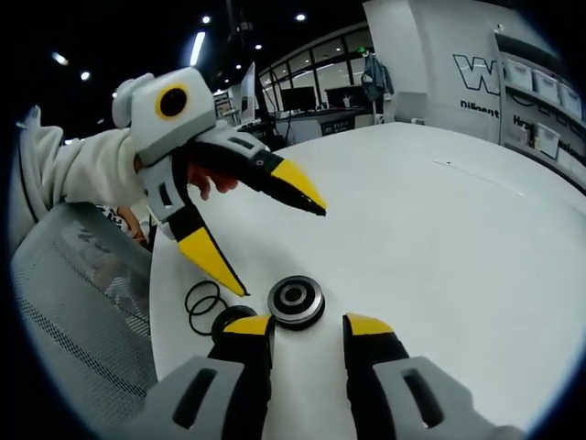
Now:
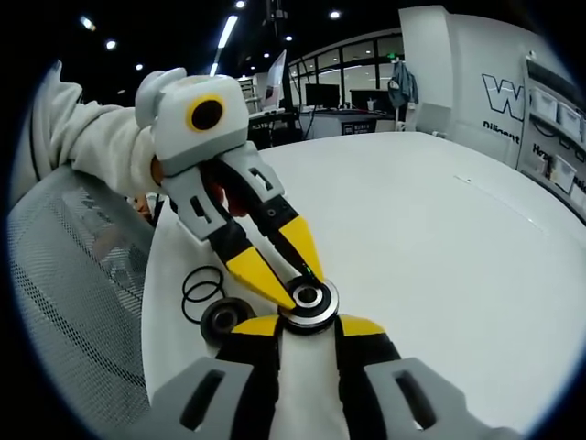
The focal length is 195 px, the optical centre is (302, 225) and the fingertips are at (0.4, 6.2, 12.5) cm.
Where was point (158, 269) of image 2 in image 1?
[160, 288]
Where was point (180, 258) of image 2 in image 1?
[180, 278]
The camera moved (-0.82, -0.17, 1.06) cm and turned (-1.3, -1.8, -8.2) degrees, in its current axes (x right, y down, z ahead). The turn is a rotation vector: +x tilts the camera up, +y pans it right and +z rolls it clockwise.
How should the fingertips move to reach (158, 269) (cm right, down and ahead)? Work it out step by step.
In image 1: (160, 288)
Lens distortion: too large to triangulate
Estimated depth: about 17.7 cm
Right of the camera: about -16.8 cm
Down from the camera: about 5.1 cm
From the fingertips = (right, down, depth) - fingertips = (-16.8, 5.1, 17.7) - (0.4, 6.2, 12.5) = (-17.2, -1.1, 5.2) cm
Is that point where the fingertips would close? no
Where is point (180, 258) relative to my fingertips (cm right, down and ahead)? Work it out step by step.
In image 1: (180, 278)
Lens distortion: too large to triangulate
Estimated depth: about 19.0 cm
Right of the camera: about -14.1 cm
Down from the camera: about 3.8 cm
From the fingertips = (right, down, depth) - fingertips = (-14.1, 3.8, 19.0) - (0.4, 6.2, 12.5) = (-14.5, -2.4, 6.5) cm
Is that point where the fingertips would close? no
